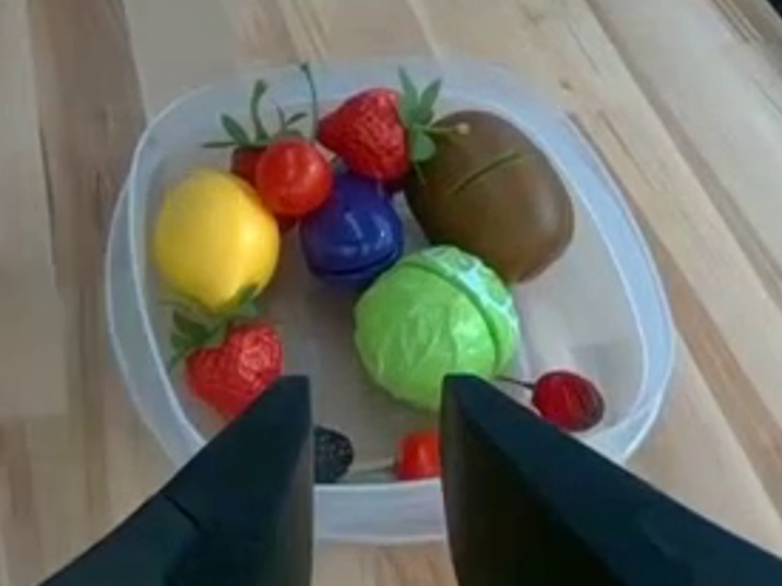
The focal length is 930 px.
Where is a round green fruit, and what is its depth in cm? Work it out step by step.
Position in the image: (433, 314)
Opposite edges: (364, 365), (505, 286)
Size in pixels = √((505 - 364)² + (365 - 286)²) = 162 px
Actual size ≈ 5.2 cm
Depth = focal length × actual size / size in pixels = 930 × 5.2 / 162 = 29.9 cm
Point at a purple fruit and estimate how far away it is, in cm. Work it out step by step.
Position in the image: (351, 234)
Opposite edges: (321, 279), (386, 192)
Size in pixels = √((386 - 321)² + (279 - 192)²) = 109 px
Actual size ≈ 3.8 cm
Depth = focal length × actual size / size in pixels = 930 × 3.8 / 109 = 32.4 cm
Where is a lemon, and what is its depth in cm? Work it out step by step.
Position in the image: (217, 228)
Opposite edges: (174, 186), (247, 291)
Size in pixels = √((247 - 174)² + (291 - 186)²) = 128 px
Actual size ≈ 4.5 cm
Depth = focal length × actual size / size in pixels = 930 × 4.5 / 128 = 32.7 cm
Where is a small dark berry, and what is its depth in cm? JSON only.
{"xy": [336, 470], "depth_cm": 29.8}
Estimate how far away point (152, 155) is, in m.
0.376
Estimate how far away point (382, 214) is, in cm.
31.7
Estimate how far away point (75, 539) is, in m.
0.282
